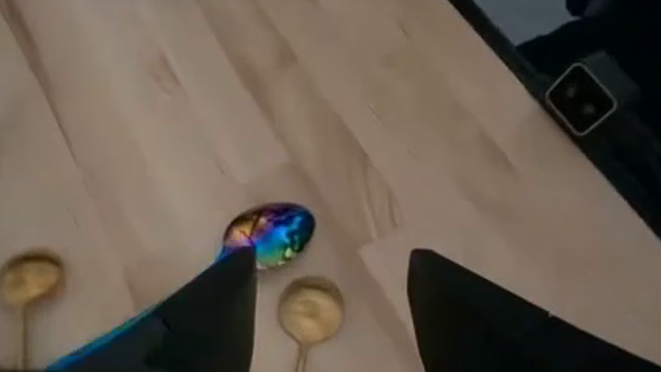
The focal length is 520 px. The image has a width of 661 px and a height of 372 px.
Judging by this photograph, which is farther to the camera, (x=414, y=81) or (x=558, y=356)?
(x=414, y=81)

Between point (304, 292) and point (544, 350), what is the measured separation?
25.2 centimetres

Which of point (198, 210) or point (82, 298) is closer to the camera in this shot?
point (82, 298)

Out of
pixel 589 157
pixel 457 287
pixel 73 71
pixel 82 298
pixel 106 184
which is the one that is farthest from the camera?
pixel 589 157

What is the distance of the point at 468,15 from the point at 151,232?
0.32m

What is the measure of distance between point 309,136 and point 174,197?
0.11 m

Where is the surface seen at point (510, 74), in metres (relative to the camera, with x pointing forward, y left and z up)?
(0.439, -0.147, 0.091)

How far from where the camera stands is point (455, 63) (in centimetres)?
43.6

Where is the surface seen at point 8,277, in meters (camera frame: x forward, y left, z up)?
(0.302, 0.196, -0.056)

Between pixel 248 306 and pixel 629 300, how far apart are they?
1.154 ft

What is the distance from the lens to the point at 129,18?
41.1cm

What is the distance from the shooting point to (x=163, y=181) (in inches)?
13.90

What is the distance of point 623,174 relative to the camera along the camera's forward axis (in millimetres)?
402

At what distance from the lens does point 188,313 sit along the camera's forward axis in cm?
7.2

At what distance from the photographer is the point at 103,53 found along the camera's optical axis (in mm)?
393

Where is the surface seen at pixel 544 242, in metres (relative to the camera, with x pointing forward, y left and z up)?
(0.374, -0.149, -0.039)

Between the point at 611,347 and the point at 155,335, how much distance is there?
0.191 feet

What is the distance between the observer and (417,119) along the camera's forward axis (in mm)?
405

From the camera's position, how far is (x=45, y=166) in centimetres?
34.5

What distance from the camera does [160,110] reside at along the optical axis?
0.38 m

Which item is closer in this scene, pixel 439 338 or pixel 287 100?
pixel 439 338

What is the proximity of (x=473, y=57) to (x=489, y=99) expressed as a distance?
4.2cm

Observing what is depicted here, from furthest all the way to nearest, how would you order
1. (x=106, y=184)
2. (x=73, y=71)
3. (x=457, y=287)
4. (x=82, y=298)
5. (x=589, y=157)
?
1. (x=589, y=157)
2. (x=73, y=71)
3. (x=106, y=184)
4. (x=82, y=298)
5. (x=457, y=287)
